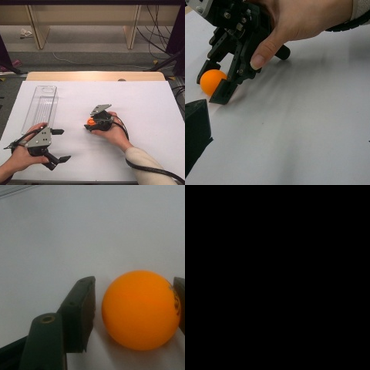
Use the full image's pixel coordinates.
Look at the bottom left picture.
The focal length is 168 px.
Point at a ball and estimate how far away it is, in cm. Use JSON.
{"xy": [140, 308], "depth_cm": 7.6}
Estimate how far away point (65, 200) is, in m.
0.166
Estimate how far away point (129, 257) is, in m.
0.133
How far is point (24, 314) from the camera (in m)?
0.111
